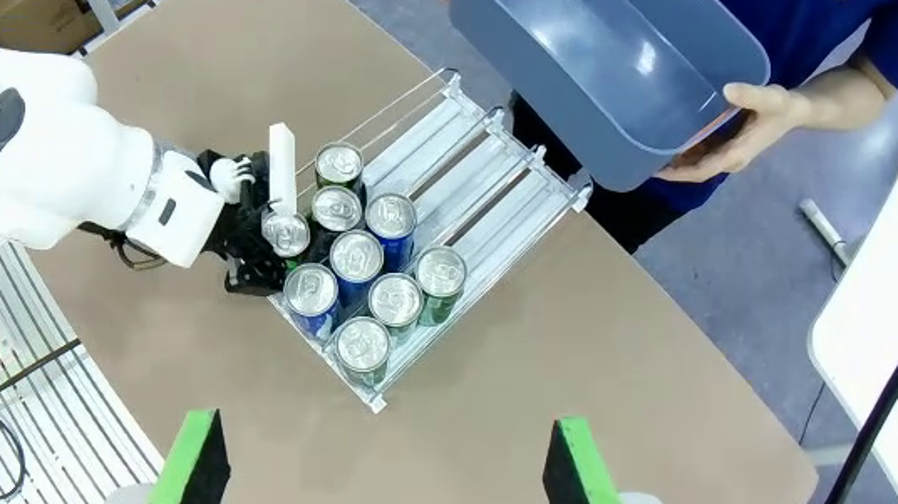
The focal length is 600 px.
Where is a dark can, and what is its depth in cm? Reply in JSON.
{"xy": [441, 270], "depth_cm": 57.9}
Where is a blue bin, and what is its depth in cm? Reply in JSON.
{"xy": [608, 37], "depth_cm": 56.9}
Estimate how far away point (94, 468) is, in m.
0.770
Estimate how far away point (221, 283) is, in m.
0.720
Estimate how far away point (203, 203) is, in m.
0.453
